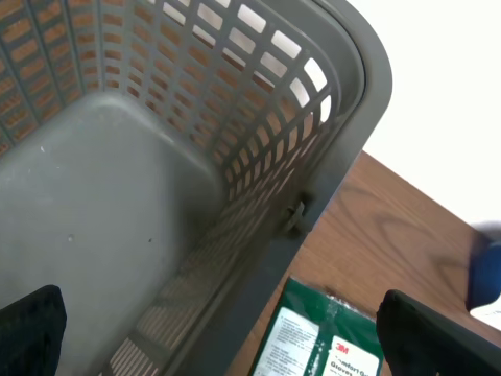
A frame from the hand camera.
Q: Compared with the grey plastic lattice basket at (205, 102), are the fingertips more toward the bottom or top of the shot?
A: bottom
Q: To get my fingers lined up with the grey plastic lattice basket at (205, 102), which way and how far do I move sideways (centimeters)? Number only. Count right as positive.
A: -2.0
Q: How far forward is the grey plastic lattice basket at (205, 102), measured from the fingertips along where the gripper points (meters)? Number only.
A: 0.320
